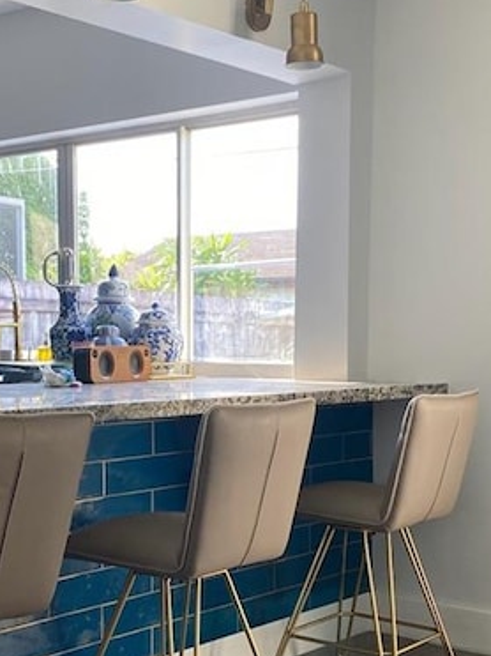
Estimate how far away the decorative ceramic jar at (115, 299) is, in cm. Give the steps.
Endpoints: (116, 266), (94, 337)
Real span ≈ 24.8 cm
Span in the image = √((116 − 94)² + (337 − 266)²) = 74 px
Focal length ≈ 1130 px
Depth = focal length × real span ÷ span in the image = 1130 × 24.8 ÷ 74 = 378.7 cm
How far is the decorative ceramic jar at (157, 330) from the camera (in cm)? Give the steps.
Endpoints: (139, 314), (181, 360)
Real span ≈ 21.3 cm
Span in the image = √((181 − 139)² + (360 − 314)²) = 62 px
Depth = focal length × real span ÷ span in the image = 1130 × 21.3 ÷ 62 = 388.2 cm
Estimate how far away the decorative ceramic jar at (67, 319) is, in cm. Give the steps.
Endpoints: (69, 285), (68, 364)
Real span ≈ 26.5 cm
Span in the image = √((69 − 68)² + (364 − 285)²) = 79 px
Depth = focal length × real span ÷ span in the image = 1130 × 26.5 ÷ 79 = 379.1 cm
